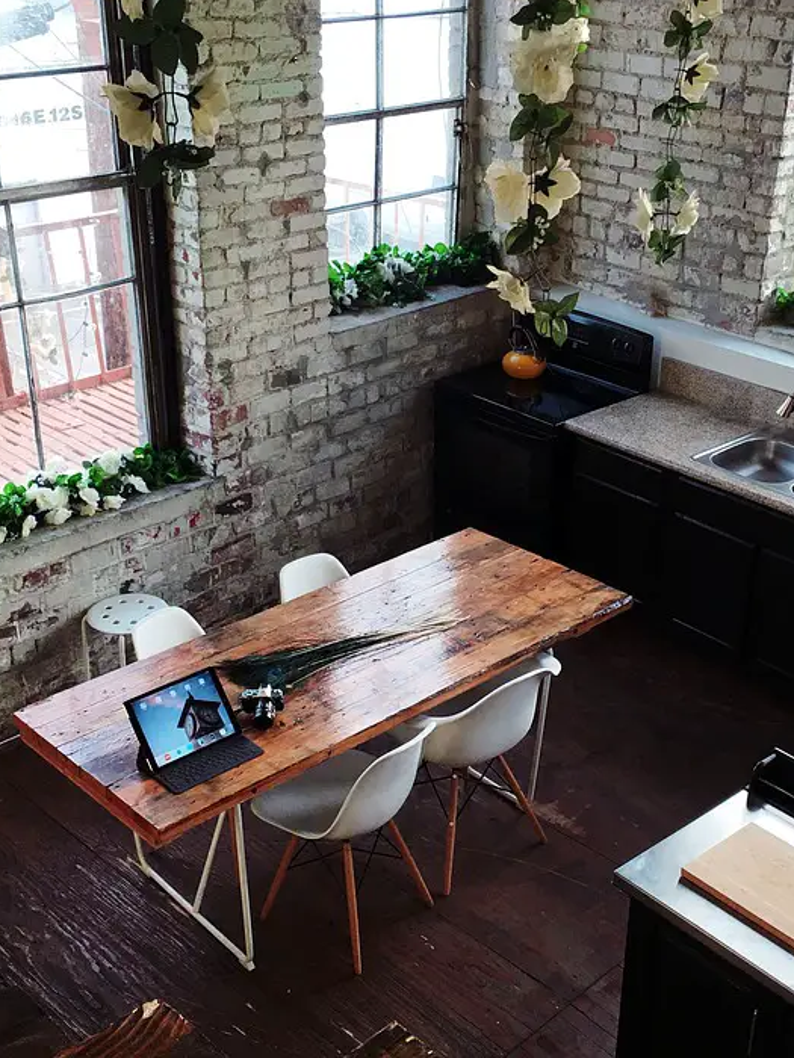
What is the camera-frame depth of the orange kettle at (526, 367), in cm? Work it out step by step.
Edges: (501, 361), (545, 368)
Real size across the view ≈ 21.3 cm
Size in pixels = sqrt((545 - 501)^2 + (368 - 361)^2) = 45 px
Focal length ≈ 1350 px
Depth = focal length * real size / size in pixels = 1350 * 21.3 / 45 = 639.0 cm
